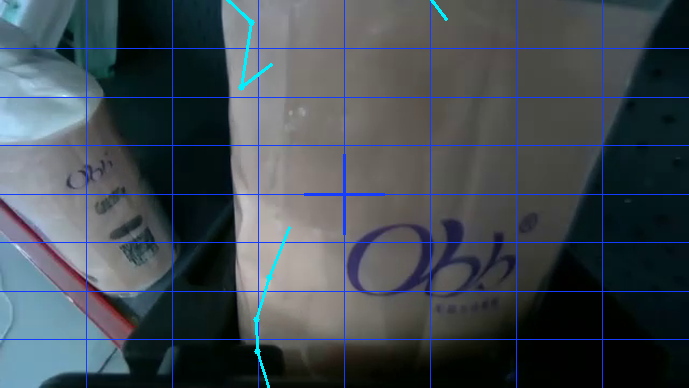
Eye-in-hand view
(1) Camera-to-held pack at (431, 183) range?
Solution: approx. 2.2 inches
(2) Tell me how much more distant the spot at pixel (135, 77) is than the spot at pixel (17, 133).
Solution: approx. 13.6 inches
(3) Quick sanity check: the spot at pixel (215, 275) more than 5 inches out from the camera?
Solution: no
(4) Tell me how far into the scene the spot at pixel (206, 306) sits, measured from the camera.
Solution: approx. 3.0 inches
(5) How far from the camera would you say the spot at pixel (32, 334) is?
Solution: approx. 45.0 inches
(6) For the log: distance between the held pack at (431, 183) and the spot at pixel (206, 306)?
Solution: approx. 2.1 inches
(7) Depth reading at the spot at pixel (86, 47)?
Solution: approx. 19.2 inches
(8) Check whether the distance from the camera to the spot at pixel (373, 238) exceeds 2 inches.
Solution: yes
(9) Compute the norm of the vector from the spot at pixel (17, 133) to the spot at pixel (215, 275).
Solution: approx. 6.8 inches
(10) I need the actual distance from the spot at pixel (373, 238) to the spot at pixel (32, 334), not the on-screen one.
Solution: approx. 60.6 inches
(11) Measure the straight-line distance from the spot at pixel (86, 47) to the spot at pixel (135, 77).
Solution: approx. 2.5 inches
